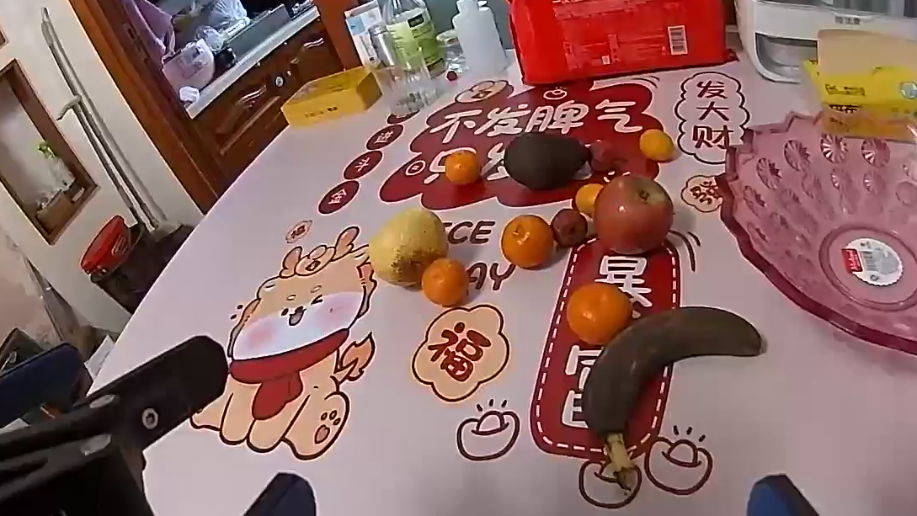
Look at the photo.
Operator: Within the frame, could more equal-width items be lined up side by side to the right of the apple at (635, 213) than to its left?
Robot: no
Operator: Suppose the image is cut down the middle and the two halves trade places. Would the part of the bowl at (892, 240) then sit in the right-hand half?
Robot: no
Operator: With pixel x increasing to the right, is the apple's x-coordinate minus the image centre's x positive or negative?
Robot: positive
